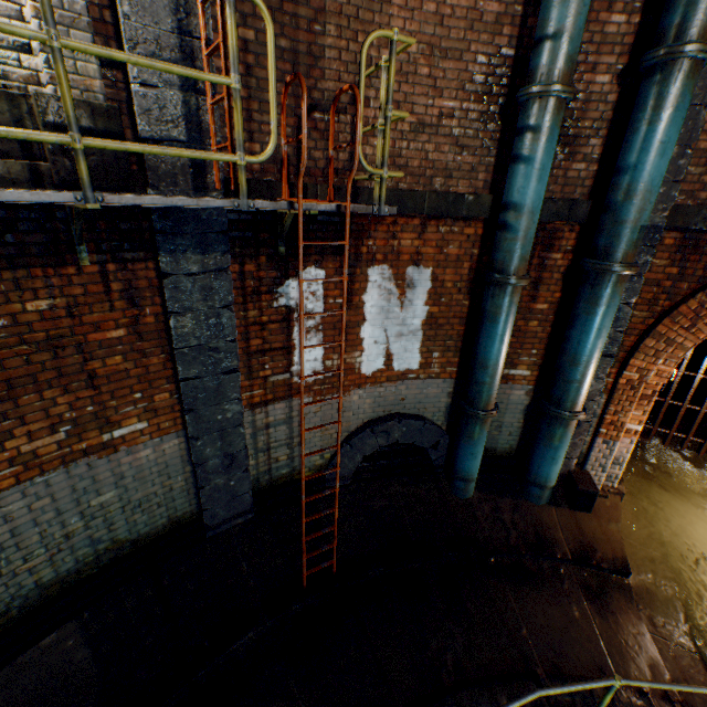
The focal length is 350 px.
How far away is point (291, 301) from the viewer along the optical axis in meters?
4.45

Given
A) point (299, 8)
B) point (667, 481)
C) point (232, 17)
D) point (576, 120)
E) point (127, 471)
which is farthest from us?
point (667, 481)

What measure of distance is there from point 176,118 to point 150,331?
78.7 inches

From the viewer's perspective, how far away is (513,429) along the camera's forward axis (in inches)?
242

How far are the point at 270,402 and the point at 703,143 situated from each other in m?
6.28

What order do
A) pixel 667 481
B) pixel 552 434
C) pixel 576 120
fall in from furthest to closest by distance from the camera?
pixel 667 481, pixel 552 434, pixel 576 120

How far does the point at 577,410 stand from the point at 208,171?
5.66m

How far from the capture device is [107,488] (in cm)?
391

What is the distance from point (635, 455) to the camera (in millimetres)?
7797

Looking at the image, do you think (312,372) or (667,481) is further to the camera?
(667,481)

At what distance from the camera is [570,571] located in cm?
513

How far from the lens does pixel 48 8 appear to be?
70.4 inches

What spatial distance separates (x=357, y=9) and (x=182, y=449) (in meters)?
5.18

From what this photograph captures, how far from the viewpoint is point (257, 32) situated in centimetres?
330

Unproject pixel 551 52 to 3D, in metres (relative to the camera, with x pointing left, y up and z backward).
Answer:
(-2.03, 3.09, -3.62)

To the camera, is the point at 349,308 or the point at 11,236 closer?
the point at 11,236

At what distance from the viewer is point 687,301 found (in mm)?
4770

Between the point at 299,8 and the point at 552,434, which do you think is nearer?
the point at 299,8

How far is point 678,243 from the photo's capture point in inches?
185

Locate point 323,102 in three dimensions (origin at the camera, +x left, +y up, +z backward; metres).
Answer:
(0.32, 2.68, -3.77)

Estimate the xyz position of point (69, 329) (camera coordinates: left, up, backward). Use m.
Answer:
(2.59, 0.22, -3.22)

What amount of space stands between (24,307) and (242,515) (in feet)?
11.9

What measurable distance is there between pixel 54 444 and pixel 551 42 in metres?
6.36
